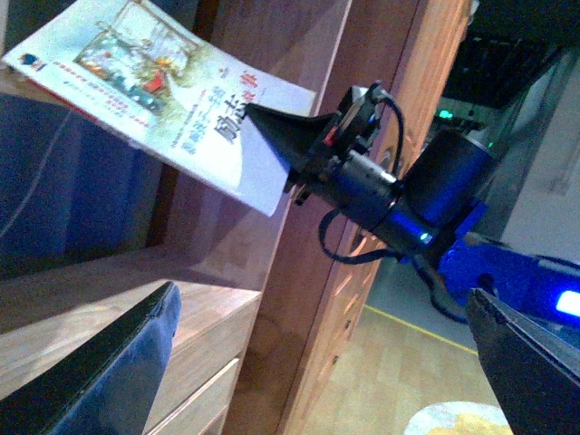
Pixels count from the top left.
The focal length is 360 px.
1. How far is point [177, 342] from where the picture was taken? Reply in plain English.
Judging by eye, point [177, 342] is 54.4 cm from the camera.
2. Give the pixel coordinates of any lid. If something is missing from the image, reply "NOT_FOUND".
NOT_FOUND
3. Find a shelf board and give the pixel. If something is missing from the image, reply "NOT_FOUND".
[209, 309]
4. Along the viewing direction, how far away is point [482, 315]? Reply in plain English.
The depth at point [482, 315] is 9.5 cm.
